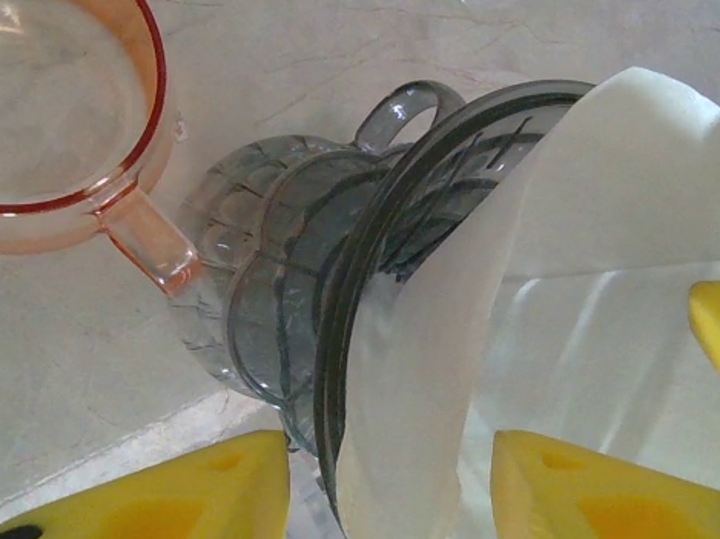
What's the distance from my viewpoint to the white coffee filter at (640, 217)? 5.1 in
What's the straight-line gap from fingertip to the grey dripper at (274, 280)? 3.2 in
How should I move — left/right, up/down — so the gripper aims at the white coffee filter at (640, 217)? right: 2.1 in and up: 0.8 in
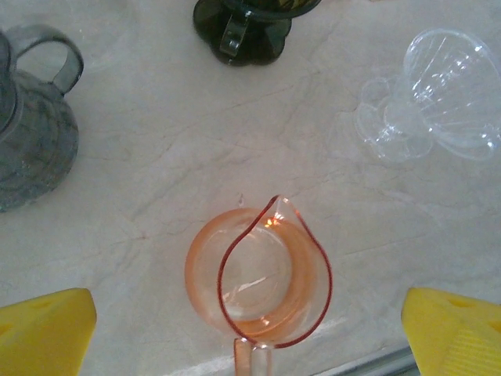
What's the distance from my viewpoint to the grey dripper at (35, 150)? 7.8 in
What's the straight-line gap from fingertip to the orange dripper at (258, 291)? 7.3 in
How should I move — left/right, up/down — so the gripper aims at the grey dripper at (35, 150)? left: 5.4 in and up: 0.3 in
